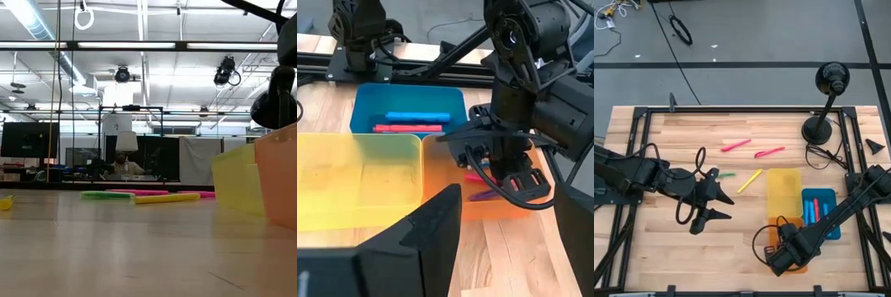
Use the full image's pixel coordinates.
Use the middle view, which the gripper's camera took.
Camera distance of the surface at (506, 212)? 16.0 inches from the camera.
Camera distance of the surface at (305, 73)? 23.2 inches from the camera.
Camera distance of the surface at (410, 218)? 3.0 inches from the camera.
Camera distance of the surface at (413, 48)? 28.1 inches from the camera.
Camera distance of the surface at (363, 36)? 20.8 inches from the camera.
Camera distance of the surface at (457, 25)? 108.6 inches from the camera.
